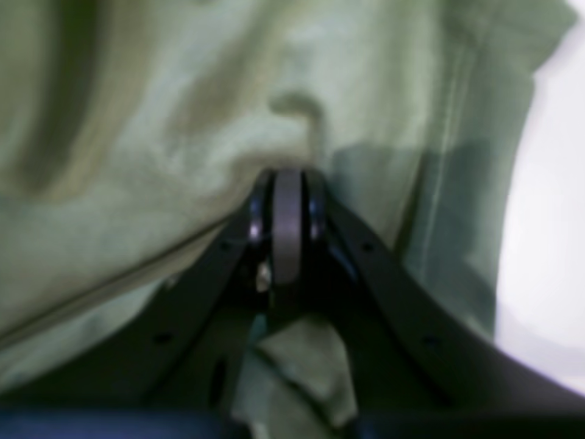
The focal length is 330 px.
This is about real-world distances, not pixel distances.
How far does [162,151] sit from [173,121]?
12 mm

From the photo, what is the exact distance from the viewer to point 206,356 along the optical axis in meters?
0.06

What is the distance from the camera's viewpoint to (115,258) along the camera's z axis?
126 millimetres

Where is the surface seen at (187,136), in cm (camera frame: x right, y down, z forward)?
(-3.9, -3.1, 12.4)

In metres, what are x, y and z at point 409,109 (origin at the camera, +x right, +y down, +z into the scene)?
(0.042, -0.039, 0.119)

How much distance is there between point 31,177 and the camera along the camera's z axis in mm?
126

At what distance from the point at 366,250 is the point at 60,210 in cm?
11.6

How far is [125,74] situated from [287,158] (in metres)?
0.07

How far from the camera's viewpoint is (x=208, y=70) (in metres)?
0.12

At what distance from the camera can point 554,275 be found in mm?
124

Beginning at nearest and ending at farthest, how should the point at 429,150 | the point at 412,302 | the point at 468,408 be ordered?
the point at 468,408, the point at 412,302, the point at 429,150

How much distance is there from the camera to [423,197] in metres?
0.12

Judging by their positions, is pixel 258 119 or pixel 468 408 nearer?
pixel 468 408

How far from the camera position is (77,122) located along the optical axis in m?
0.12

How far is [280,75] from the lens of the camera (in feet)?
0.39

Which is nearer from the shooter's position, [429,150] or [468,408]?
[468,408]

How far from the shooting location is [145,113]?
0.12 meters

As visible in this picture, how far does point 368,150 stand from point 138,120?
0.08 meters

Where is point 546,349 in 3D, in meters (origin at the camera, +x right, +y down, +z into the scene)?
(0.094, 0.048, 0.122)

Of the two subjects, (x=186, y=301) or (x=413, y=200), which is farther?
(x=413, y=200)

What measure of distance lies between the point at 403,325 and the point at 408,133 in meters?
0.08

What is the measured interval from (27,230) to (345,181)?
122 mm

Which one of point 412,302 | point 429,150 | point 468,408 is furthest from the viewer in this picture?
point 429,150
